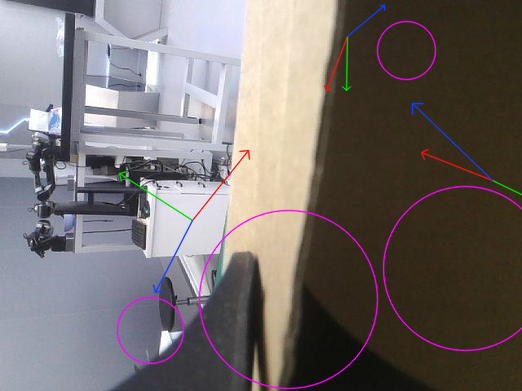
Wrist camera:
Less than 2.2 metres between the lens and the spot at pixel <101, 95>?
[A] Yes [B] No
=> B
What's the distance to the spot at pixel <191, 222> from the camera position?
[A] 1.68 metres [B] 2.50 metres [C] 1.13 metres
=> B
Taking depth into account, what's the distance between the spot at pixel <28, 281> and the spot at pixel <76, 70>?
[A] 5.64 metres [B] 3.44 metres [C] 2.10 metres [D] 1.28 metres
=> C
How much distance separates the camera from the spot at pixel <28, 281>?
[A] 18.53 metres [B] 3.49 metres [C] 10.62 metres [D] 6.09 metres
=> B
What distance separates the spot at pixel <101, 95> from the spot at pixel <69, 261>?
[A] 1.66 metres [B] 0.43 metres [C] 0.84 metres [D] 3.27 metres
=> A
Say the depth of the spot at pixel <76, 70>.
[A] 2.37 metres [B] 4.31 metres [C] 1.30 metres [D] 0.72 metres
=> A
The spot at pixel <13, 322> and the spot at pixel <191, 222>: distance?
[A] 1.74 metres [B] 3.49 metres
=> A
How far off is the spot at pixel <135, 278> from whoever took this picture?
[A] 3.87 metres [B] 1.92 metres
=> A
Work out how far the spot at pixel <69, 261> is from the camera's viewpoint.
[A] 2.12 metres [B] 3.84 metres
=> B
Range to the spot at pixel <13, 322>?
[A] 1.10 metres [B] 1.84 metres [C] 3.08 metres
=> C
